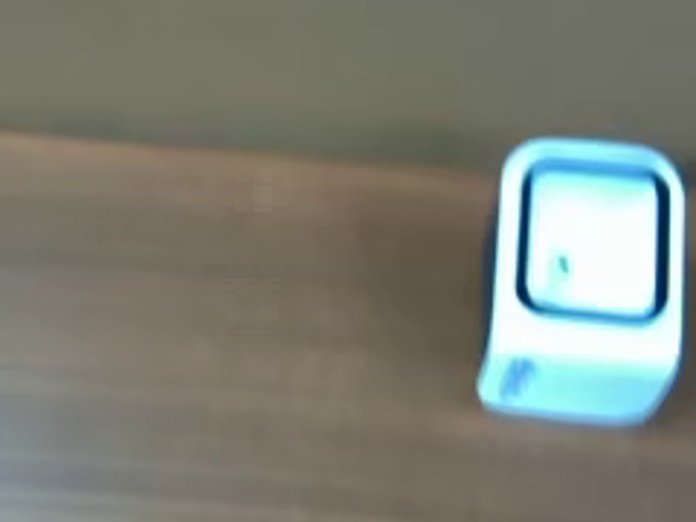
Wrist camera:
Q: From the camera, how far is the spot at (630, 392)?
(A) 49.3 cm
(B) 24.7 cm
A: A
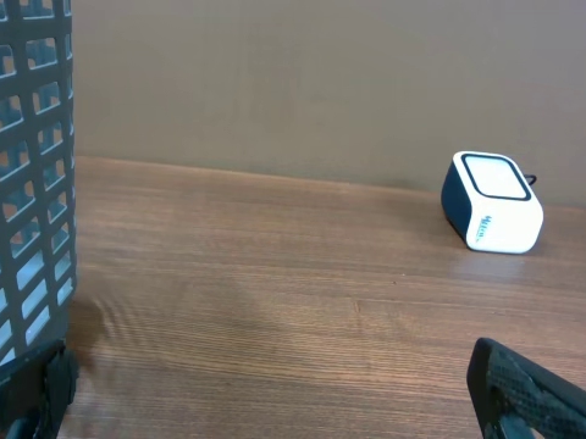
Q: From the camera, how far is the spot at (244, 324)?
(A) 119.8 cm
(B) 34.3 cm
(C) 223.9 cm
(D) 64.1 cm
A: B
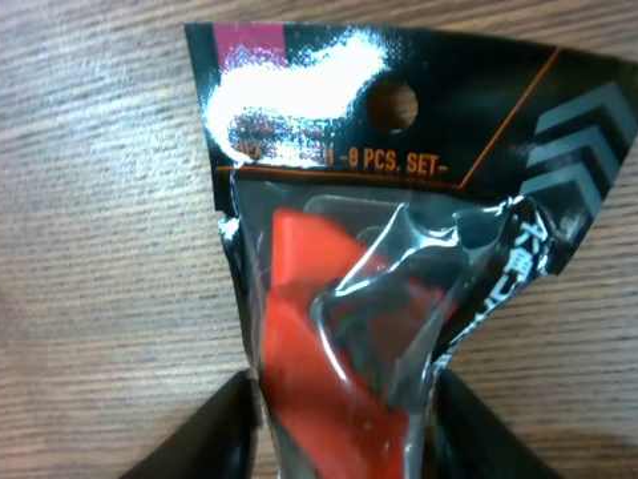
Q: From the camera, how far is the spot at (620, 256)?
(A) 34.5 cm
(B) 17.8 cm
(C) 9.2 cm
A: C
